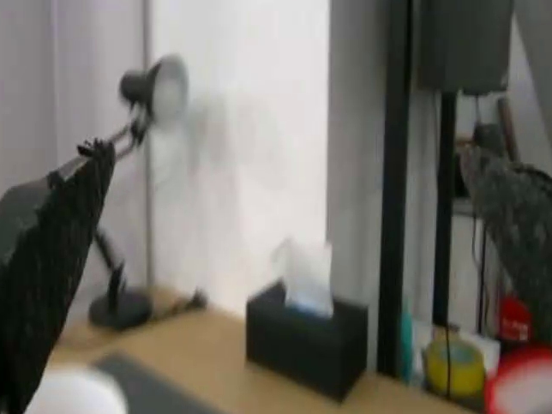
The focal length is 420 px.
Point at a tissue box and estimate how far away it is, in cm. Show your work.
Location: (318, 351)
Opposite edges: (246, 324), (365, 358)
Apparent size = √((365 - 246)² + (358 - 324)²) = 124 px
Physical size ≈ 22.8 cm
Distance = focal length × physical size / apparent size = 420 × 22.8 / 124 = 77.2 cm
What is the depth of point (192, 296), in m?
1.065
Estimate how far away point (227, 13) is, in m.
0.957
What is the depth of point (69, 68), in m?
1.270
